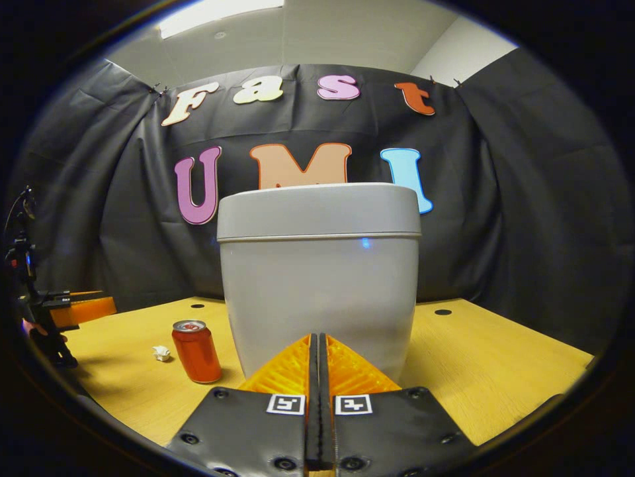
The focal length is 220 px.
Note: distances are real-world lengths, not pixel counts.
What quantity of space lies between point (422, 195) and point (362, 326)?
669mm

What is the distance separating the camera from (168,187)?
2.248 feet

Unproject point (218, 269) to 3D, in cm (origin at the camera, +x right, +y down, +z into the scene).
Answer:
(-37.7, 13.0, 73.4)

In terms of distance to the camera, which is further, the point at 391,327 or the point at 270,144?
the point at 270,144

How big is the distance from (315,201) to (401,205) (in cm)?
6.8

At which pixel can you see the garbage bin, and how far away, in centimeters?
[319,292], 16.0 centimeters

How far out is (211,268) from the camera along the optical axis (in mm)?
735

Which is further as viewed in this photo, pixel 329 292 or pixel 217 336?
pixel 217 336

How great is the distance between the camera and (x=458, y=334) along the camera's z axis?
0.38m

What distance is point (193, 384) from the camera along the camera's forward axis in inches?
8.10

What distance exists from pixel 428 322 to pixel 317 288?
512 millimetres

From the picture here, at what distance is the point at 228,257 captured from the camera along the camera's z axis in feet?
0.56

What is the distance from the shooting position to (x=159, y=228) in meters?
0.70

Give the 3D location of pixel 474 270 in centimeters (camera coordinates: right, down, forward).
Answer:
(60.4, 13.5, 63.8)

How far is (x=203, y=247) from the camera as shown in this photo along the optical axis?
718 mm

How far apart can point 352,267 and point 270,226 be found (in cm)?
7.4

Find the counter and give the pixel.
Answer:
(492, 371)

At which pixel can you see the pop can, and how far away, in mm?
[197, 351], 220 mm

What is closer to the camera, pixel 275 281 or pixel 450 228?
pixel 275 281

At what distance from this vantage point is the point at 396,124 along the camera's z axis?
2.296ft
